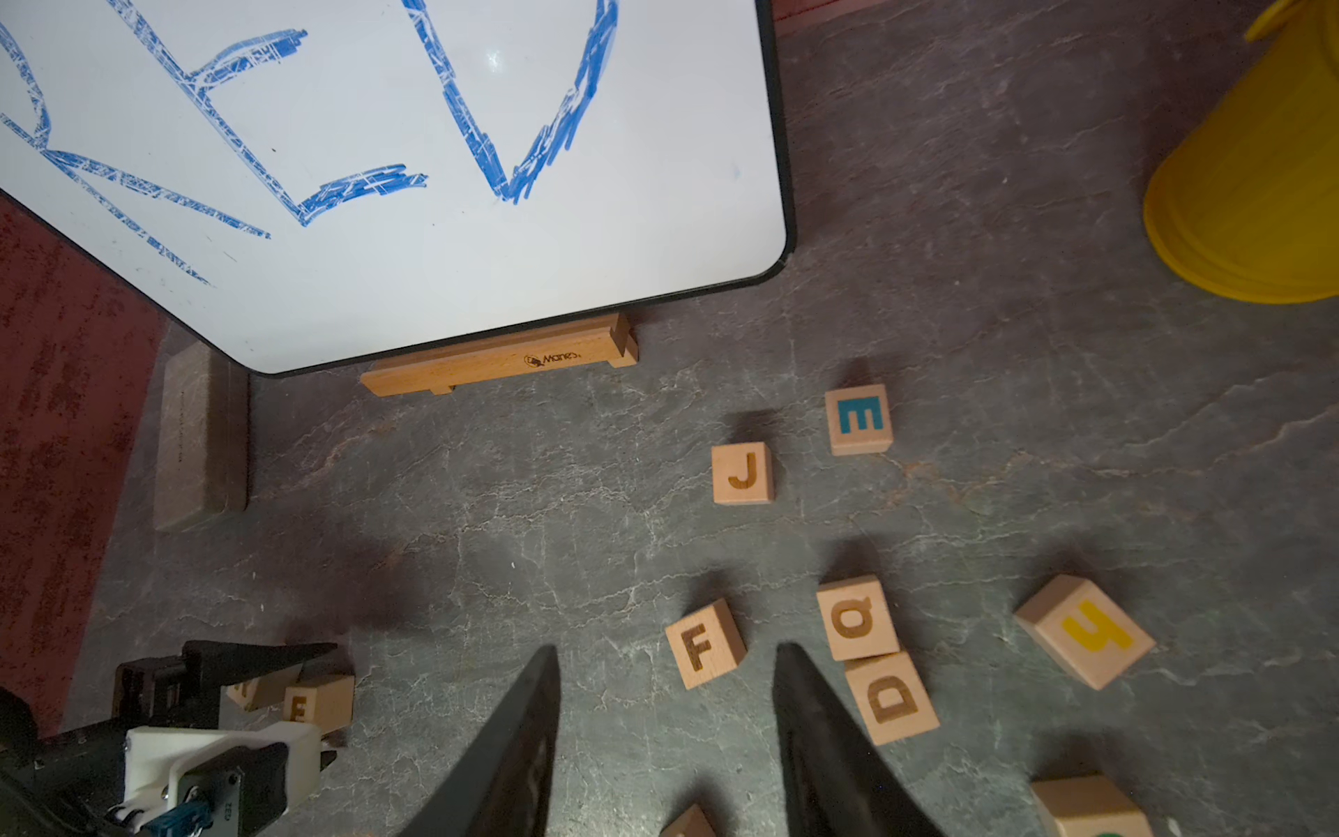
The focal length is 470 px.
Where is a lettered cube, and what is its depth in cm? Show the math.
Pixel: (856, 619)
Edges: (825, 627), (888, 611)
Size in the image = sqrt((888 - 825)^2 + (627 - 611)^2) = 65 px
Physical size ≈ 3.0 cm
Distance = focal length * physical size / size in the image = 470 * 3.0 / 65 = 21.7 cm
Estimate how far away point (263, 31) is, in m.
0.186
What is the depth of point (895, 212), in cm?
28.2
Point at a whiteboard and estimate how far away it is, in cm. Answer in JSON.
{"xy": [435, 275], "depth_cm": 27.1}
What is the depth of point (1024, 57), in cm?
27.5
